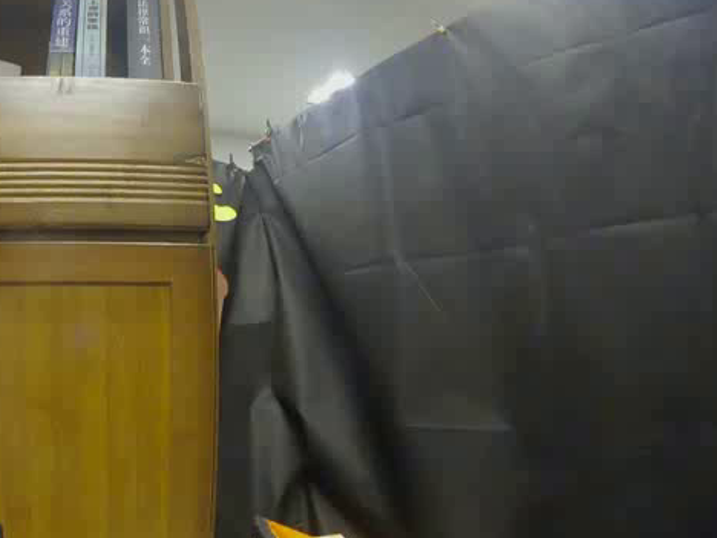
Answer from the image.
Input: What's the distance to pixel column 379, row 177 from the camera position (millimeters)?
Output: 1126 millimeters
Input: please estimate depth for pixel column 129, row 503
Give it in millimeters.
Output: 287 millimeters
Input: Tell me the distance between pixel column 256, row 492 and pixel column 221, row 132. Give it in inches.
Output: 55.1 inches
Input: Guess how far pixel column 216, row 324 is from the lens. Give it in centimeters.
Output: 33.9 centimeters
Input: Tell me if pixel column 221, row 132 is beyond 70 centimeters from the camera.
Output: yes
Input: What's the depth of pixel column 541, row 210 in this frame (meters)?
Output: 0.839 meters
